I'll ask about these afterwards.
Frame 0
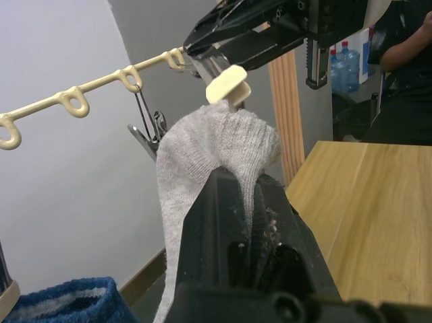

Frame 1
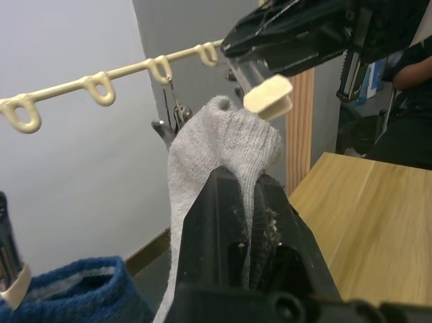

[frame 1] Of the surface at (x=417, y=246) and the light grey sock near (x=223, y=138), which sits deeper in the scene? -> the surface at (x=417, y=246)
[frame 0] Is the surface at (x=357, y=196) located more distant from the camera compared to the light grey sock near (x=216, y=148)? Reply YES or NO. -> YES
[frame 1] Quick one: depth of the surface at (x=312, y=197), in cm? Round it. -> 42 cm
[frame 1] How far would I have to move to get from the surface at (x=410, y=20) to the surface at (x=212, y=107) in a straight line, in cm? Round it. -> 11 cm
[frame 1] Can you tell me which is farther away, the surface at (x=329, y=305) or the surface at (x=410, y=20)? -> the surface at (x=410, y=20)
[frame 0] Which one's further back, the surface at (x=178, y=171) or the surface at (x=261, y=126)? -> the surface at (x=178, y=171)
